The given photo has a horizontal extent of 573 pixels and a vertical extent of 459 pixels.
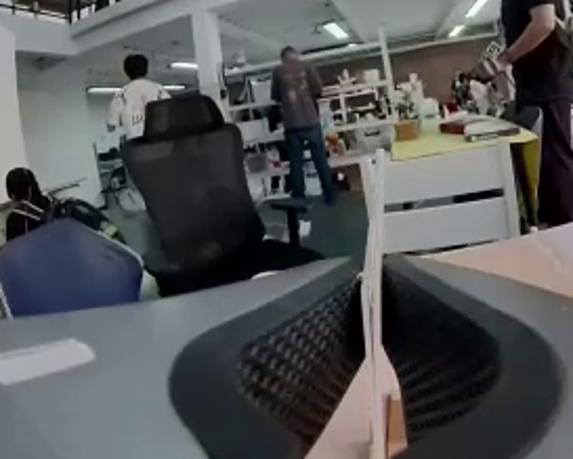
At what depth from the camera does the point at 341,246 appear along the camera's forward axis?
97.69 inches

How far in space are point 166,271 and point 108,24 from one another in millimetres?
4390

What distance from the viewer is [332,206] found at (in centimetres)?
333.7

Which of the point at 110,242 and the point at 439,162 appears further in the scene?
the point at 110,242

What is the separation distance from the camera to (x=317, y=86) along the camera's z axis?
2800 millimetres

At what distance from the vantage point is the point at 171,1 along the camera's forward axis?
323.0cm

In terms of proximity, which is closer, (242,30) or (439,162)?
(439,162)

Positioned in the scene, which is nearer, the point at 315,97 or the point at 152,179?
the point at 152,179

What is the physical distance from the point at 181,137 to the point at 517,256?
1.306 metres

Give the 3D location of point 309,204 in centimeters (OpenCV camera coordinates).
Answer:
(9.0, -9.8, 130.8)

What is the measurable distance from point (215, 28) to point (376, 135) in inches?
91.77

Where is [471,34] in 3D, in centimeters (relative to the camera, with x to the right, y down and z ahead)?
(424.6, -439.0, 553.7)

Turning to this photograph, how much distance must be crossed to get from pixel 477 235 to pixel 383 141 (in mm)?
2701

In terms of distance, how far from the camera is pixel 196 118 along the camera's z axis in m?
1.372

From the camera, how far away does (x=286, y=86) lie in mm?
2754

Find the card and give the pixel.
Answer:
(368, 242)

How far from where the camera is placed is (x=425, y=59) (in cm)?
626.9

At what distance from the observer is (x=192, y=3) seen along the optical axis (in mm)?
3152
